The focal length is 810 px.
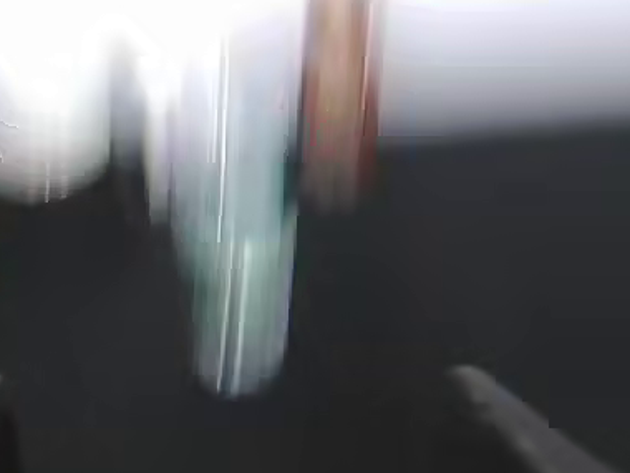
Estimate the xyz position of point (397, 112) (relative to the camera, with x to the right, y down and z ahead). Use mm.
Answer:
(65, -100, 670)

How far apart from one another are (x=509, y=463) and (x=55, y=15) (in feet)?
1.895

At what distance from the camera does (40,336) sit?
0.448 metres

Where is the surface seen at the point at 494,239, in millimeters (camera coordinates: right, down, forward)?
(108, 2, 508)

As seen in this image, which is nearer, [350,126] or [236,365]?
[236,365]

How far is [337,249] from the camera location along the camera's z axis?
50.6cm

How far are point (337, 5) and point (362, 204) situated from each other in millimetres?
140

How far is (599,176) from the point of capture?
56.1cm

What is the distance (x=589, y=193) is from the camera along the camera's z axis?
0.546 metres

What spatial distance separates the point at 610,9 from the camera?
0.641 meters

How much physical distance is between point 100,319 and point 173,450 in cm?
10.9

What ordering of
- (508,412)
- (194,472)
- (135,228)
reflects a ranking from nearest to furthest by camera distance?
1. (508,412)
2. (194,472)
3. (135,228)

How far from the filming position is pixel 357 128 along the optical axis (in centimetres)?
60.9

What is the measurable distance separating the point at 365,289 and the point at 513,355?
0.090 metres

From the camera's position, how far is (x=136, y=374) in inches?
16.64

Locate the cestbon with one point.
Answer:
(239, 228)

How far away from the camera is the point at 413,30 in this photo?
2.089 feet

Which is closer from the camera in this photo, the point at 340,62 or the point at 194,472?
the point at 194,472
